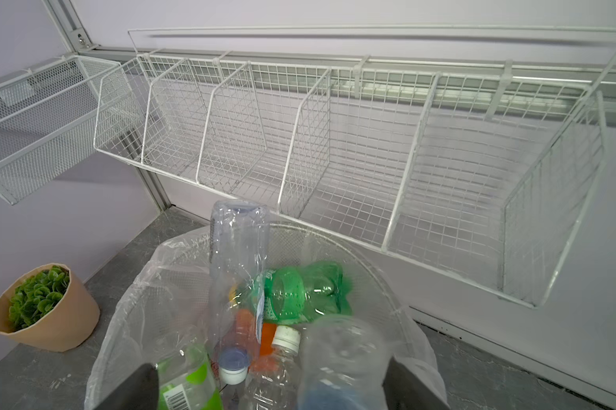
How far would my fingertips travel in a straight line to get to the green bottle at (301, 290)? -> about 193 millimetres
